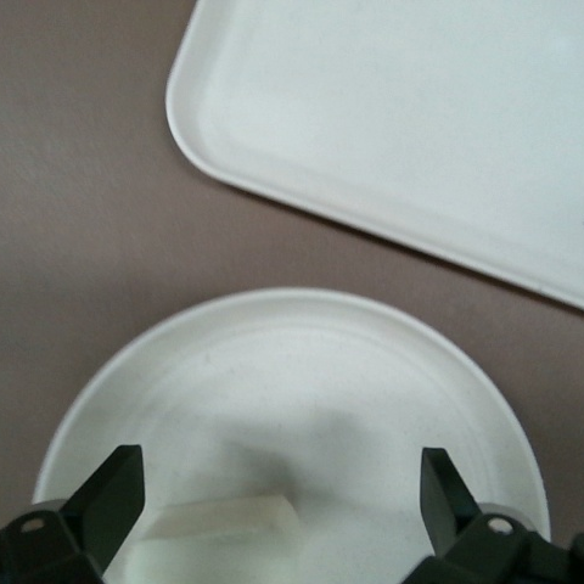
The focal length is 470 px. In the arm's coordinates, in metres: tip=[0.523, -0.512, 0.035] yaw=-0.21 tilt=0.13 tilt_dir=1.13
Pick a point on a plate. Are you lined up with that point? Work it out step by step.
Plate: at (309, 396)
Spot straight below the gripper: (285, 447)
Offset right in the image ≈ 0.011 m
Offset up in the image ≈ 0.022 m
Image right, in the arm's axes = (cos(yaw), sin(yaw)) = (cos(-0.21), sin(-0.21)) = (0.978, -0.208)
Image up, in the arm's axes = (-sin(yaw), cos(yaw)) = (0.208, 0.978)
Move = offset right * image right + offset up * image up = 0.011 * (0.978, -0.208) + 0.022 * (0.208, 0.978) = (0.015, 0.019) m
New position = tip + move = (0.523, -0.512) + (0.015, 0.019) = (0.538, -0.493) m
Distance to move = sqrt(0.015^2 + 0.019^2) = 0.024 m
Lined up (within 0.02 m)? 0.024 >= 0.02, so no
